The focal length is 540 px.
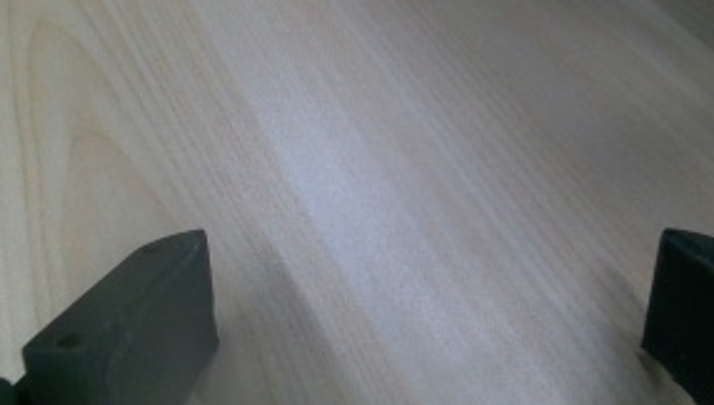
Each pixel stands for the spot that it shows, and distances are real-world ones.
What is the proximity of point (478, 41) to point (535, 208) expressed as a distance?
0.165ft

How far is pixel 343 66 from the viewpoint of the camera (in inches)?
5.42

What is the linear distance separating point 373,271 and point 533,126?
5.1 centimetres

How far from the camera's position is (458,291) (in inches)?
4.13

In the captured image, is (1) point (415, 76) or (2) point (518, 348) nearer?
(2) point (518, 348)

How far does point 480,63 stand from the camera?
0.135 m

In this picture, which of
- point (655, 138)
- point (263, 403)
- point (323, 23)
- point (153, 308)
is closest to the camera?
point (153, 308)

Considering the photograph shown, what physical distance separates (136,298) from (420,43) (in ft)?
0.326

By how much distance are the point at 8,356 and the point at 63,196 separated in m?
0.036

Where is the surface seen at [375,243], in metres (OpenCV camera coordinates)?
(0.004, 0.009, 0.111)

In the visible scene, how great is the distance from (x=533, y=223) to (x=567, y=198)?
10 mm

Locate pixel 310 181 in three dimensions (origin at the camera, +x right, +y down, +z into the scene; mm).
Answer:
(-10, -5, 120)

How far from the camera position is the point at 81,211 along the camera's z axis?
120 mm

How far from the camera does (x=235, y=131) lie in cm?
12.9

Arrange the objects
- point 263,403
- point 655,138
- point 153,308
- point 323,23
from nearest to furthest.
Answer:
point 153,308, point 263,403, point 655,138, point 323,23

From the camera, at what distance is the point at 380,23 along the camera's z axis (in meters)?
0.145

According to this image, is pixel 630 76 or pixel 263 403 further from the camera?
pixel 630 76

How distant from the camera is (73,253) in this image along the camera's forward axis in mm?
115

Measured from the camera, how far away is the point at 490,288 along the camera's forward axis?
0.343 ft

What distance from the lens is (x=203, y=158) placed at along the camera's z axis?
0.125 meters

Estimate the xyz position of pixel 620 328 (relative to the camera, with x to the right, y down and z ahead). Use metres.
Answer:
(0.050, 0.024, 0.099)

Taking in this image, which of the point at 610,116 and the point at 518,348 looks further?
the point at 610,116

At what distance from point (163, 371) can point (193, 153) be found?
64 millimetres
